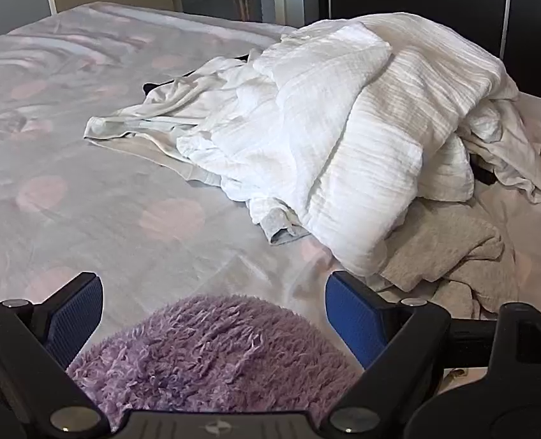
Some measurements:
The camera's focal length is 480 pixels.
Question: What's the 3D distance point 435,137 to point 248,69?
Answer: about 312 mm

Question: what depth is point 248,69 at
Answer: about 651 mm

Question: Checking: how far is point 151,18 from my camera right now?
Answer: about 1082 mm

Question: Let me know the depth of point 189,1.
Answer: about 3207 mm

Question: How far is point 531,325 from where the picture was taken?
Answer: about 89 mm

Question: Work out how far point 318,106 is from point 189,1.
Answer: about 3182 mm

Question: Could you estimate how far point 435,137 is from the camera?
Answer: about 446 mm

